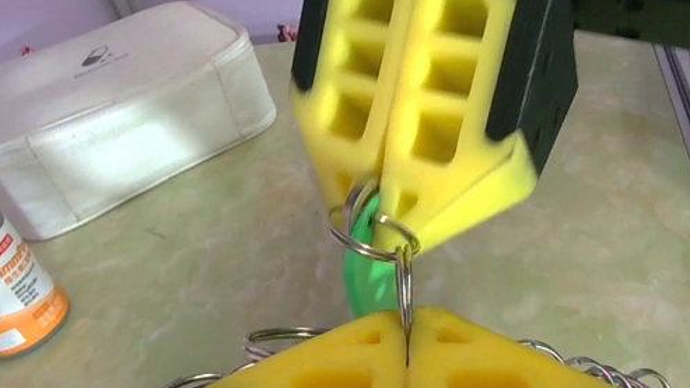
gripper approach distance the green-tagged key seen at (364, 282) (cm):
1.9
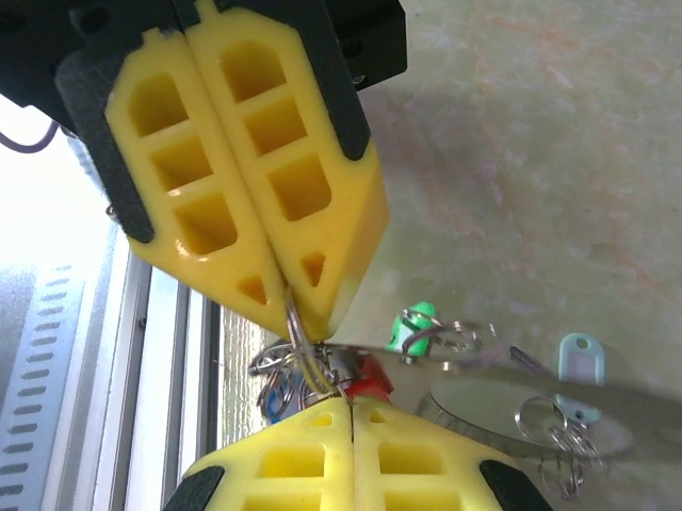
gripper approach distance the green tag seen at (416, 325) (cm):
13.1
